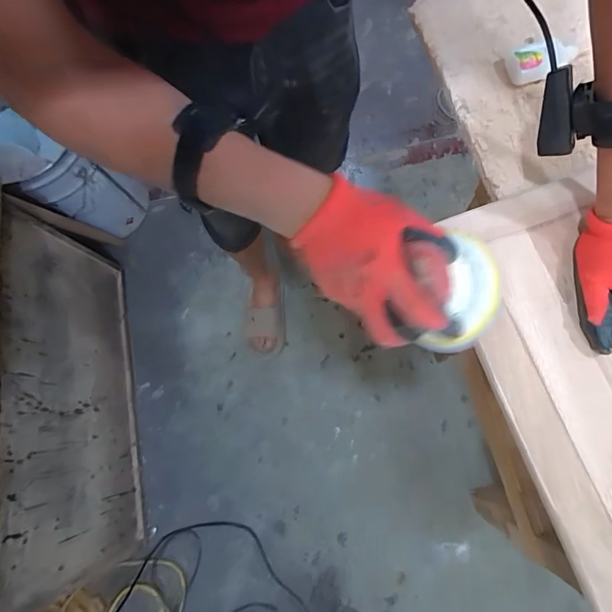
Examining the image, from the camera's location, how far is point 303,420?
3.569 feet

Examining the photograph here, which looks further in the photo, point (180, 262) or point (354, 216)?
point (180, 262)

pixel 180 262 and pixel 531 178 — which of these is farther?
pixel 180 262

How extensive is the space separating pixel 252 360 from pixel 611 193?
0.987 metres

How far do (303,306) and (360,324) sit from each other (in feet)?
0.593

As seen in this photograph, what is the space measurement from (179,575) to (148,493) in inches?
8.28

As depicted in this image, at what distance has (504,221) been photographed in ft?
1.204

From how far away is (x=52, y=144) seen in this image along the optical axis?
3.752 ft

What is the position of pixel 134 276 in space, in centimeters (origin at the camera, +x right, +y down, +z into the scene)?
(-51.2, -9.7, 124.0)

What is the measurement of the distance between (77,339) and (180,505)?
49.9 cm

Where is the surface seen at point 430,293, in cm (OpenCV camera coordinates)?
(10.0, -1.1, 29.4)

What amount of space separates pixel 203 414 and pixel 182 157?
0.939 metres

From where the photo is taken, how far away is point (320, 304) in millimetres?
1154

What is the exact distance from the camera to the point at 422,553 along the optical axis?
0.951 metres

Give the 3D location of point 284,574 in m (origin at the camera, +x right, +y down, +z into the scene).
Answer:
(-0.042, 0.656, 0.998)

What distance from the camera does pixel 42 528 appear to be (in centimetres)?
80.5

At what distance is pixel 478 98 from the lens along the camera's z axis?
16.28 inches

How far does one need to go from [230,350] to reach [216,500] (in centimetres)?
39.2

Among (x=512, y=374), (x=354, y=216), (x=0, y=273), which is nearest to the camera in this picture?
(x=354, y=216)

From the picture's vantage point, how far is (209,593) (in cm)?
101.5

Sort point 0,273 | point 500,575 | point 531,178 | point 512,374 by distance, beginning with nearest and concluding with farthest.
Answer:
point 512,374, point 531,178, point 0,273, point 500,575

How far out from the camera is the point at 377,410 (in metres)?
1.061
